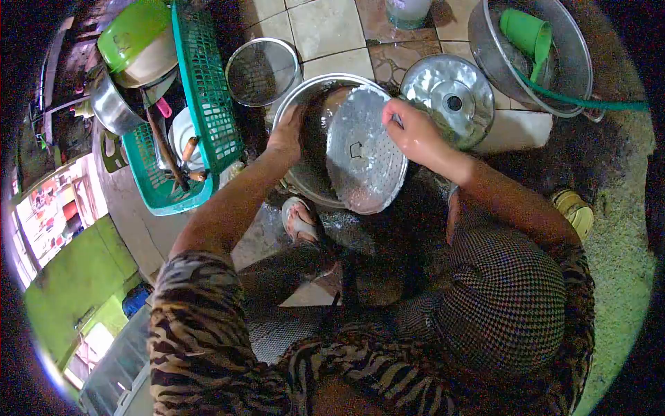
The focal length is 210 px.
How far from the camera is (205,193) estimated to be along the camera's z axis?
400 mm

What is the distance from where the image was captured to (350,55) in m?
0.480

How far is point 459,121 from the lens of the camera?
450mm

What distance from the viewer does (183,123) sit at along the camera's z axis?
0.416 meters

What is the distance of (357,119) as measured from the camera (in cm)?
43.3

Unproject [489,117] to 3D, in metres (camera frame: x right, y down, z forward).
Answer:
(0.397, -0.223, 0.421)

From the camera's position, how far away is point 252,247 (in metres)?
0.764

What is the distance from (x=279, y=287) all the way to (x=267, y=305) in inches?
2.40

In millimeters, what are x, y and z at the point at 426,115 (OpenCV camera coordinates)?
(135, -132, 284)

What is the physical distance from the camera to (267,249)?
2.434 ft

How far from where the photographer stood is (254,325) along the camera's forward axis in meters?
0.436

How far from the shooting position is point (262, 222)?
69.7 centimetres

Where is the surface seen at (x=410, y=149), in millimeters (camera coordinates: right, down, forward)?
(111, -81, 307)
